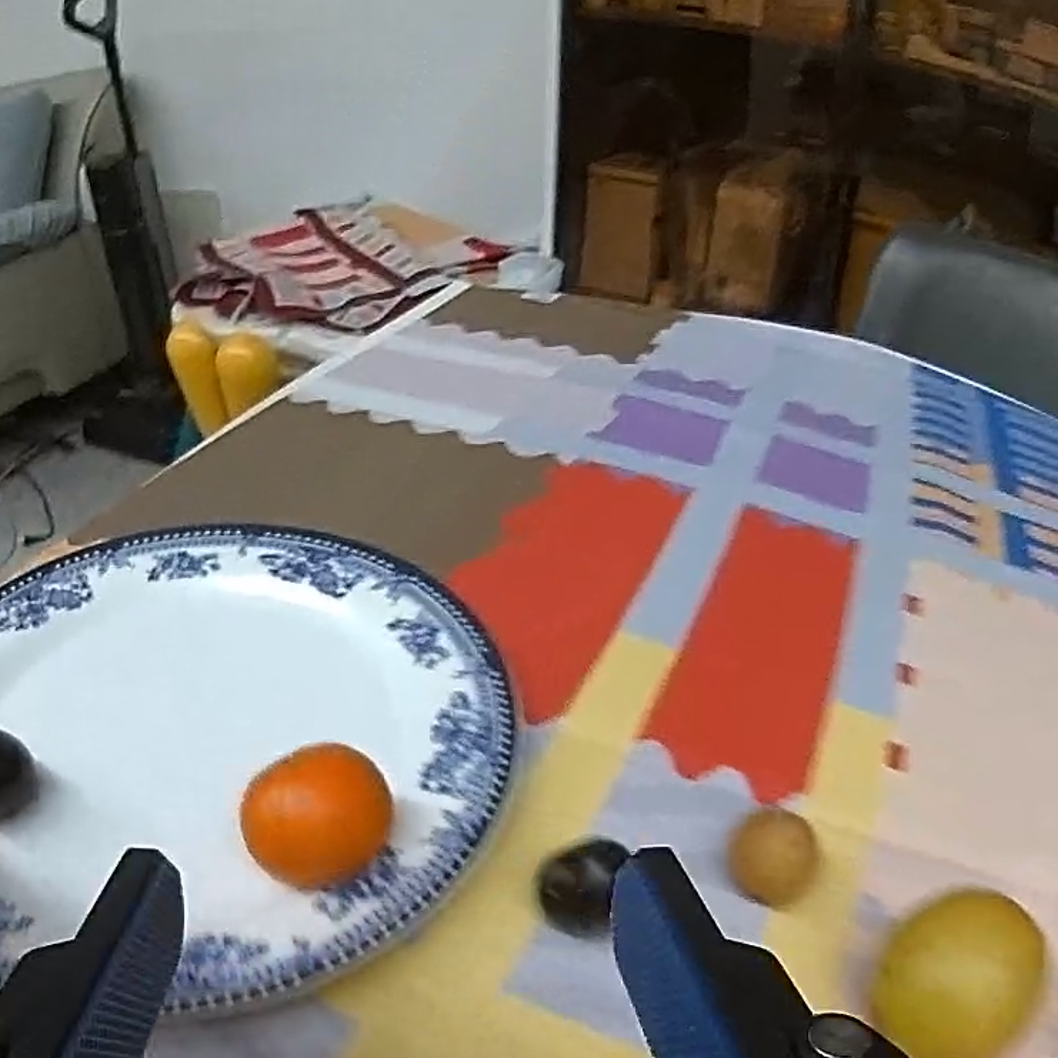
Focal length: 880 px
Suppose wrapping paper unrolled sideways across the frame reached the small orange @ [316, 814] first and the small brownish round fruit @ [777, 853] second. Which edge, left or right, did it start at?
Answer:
left
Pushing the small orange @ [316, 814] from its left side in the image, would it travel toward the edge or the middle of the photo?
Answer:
the middle
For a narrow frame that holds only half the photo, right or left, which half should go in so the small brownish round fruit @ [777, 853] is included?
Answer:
right
